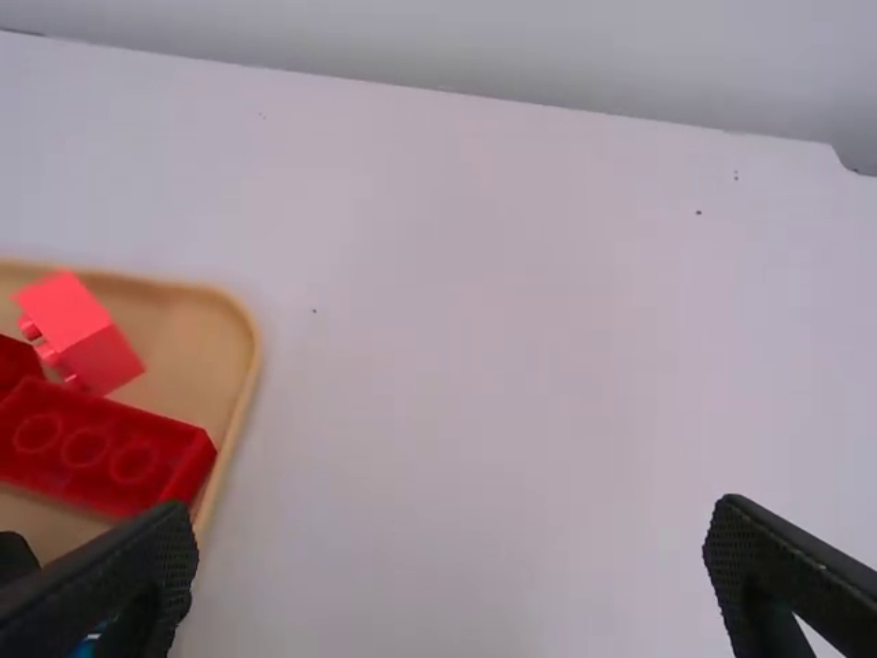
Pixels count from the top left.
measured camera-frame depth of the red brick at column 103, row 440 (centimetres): 16.6
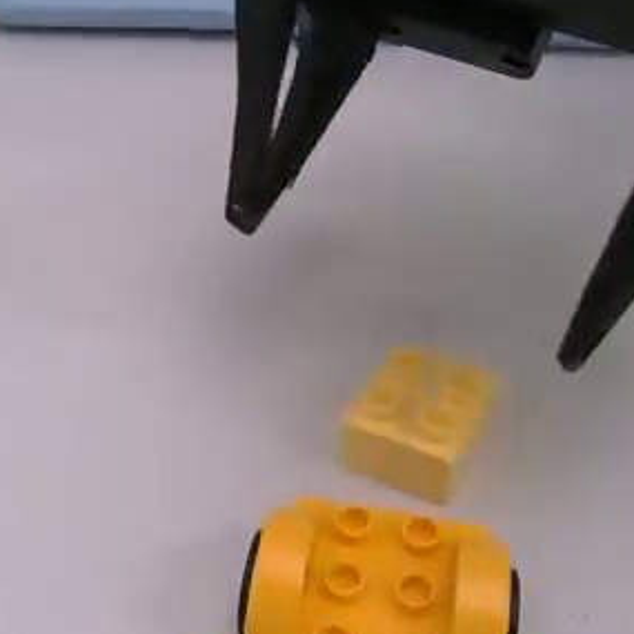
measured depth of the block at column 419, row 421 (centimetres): 23.7
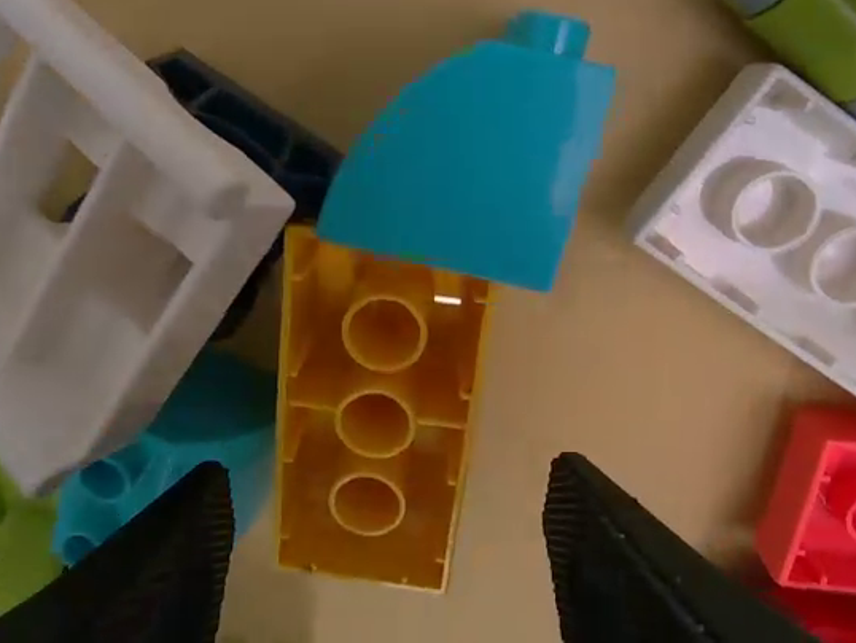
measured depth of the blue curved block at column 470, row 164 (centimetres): 7.7
